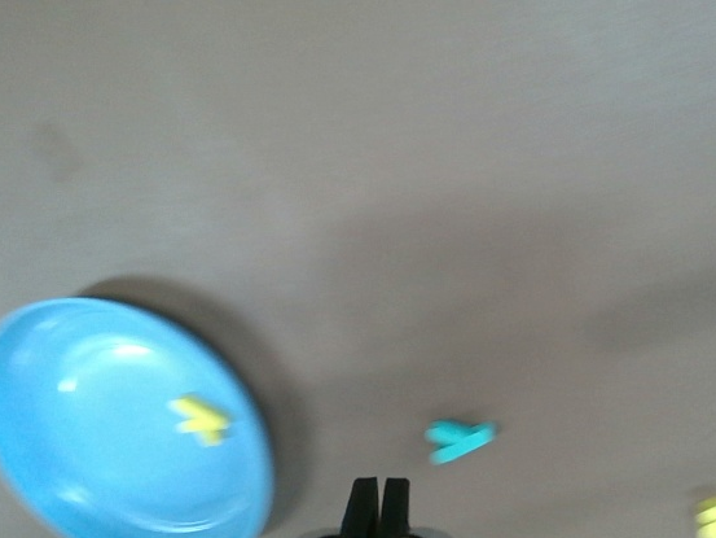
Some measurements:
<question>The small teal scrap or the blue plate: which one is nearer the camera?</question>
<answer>The small teal scrap.</answer>
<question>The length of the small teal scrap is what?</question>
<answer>0.035 m.</answer>
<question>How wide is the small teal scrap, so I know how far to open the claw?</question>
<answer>0.019 m.</answer>
